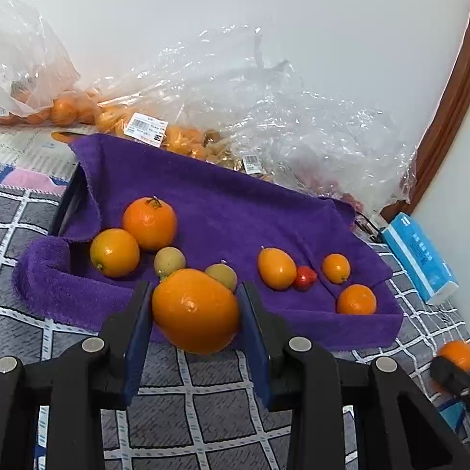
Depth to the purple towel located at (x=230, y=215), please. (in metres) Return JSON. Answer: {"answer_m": 0.327}
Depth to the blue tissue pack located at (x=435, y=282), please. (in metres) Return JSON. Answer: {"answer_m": 0.322}
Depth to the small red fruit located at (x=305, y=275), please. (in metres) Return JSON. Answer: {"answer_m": 0.255}
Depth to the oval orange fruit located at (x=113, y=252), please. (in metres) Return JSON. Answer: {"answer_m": 0.185}
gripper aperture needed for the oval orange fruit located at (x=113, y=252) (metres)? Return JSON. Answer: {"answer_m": 0.034}
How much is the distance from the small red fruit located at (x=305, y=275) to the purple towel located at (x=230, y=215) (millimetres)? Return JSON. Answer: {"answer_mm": 110}
